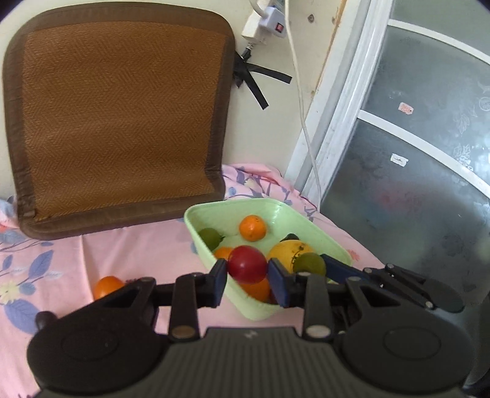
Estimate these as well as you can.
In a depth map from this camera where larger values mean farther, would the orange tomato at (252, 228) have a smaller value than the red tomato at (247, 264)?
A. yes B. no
B
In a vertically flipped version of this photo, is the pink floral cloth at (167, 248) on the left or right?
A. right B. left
B
